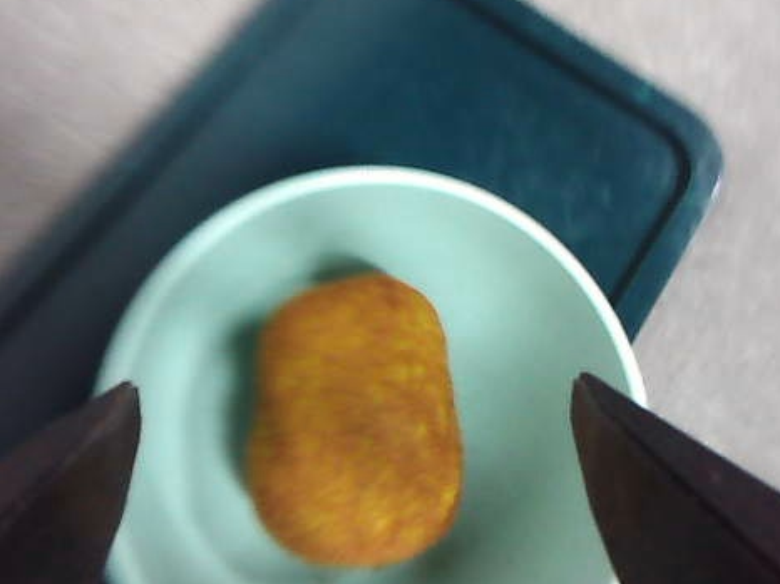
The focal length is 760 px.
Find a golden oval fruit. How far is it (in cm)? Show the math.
Position in the image: (355, 422)
Edges: (354, 275), (354, 568)
Span in pixels = 568 - 275 = 293 px
Real span: about 7.0 cm
Distance = focal length * real span / span in pixels = 760 * 7.0 / 293 = 18.2 cm
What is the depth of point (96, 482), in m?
0.105
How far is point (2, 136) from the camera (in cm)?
24.6
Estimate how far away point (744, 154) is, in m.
0.269
